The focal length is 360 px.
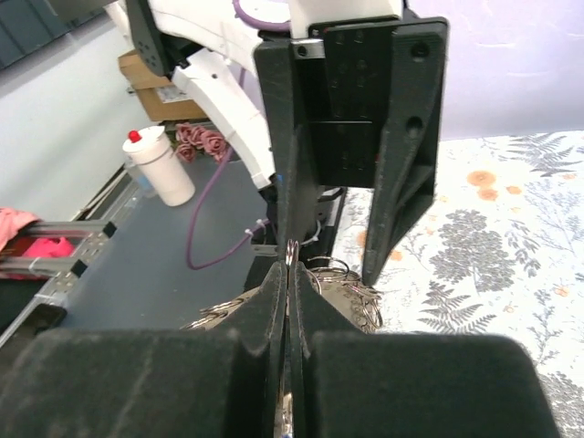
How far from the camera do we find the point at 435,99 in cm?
17.7

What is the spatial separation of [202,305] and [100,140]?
2341 millimetres

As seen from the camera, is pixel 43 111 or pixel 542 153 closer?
pixel 542 153

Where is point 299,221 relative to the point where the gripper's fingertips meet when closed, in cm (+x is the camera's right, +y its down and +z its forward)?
(0.6, -2.0, 5.6)

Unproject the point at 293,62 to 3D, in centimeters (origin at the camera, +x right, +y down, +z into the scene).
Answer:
(0.1, -8.4, 18.7)

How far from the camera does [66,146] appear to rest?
2246 mm

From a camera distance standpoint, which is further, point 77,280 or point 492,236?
point 77,280

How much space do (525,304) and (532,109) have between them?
42.7 centimetres

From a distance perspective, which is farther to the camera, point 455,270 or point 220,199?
point 220,199

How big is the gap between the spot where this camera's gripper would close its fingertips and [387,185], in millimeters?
65

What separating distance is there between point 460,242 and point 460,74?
0.34m

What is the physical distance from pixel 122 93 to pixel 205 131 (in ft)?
7.15

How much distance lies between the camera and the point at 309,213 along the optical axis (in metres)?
0.22

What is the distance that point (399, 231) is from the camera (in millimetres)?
202

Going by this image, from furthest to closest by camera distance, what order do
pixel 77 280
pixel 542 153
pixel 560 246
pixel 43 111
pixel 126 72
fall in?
pixel 43 111 → pixel 126 72 → pixel 77 280 → pixel 542 153 → pixel 560 246

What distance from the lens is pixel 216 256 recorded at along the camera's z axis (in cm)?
65.0

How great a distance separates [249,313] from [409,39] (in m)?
0.14

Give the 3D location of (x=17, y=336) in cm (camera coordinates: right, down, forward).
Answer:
(-49.5, 20.4, 63.9)

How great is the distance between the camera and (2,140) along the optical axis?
1.92m

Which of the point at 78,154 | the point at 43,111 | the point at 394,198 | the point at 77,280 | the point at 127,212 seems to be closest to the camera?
the point at 394,198

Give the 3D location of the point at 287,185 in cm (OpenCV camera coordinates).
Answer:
(-0.2, -2.0, 19.3)

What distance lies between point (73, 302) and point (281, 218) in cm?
65.1

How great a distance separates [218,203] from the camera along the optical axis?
0.77 metres

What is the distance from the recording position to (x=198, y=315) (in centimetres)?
56.8

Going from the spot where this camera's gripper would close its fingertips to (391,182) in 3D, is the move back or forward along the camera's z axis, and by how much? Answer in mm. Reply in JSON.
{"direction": "forward", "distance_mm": 23}

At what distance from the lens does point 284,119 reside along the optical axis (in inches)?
7.61

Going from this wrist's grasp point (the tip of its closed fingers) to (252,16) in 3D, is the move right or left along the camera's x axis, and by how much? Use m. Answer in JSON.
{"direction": "left", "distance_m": 0.035}
